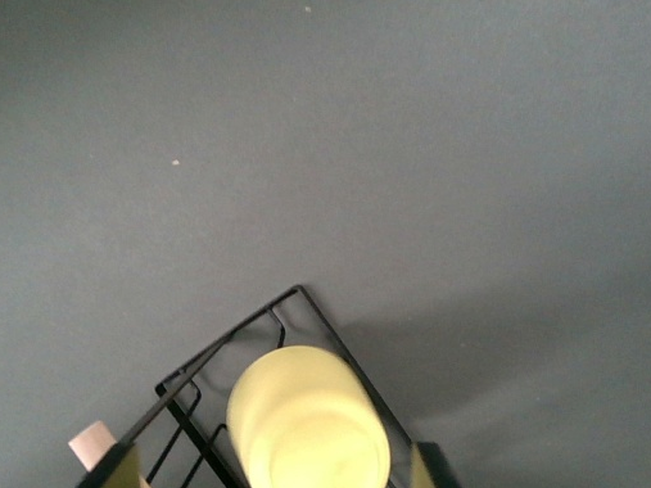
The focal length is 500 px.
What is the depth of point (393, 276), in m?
0.335
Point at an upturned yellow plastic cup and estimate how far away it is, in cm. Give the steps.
Position in the image: (308, 441)
Edge pixels: (243, 473), (374, 407)
Size in the image = √((374 - 243)² + (473 - 407)²) = 147 px
Real size ≈ 6.3 cm
Distance = focal length × real size / size in the image = 500 × 6.3 / 147 = 21.4 cm
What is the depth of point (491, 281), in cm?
32.7
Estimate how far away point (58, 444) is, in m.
0.389
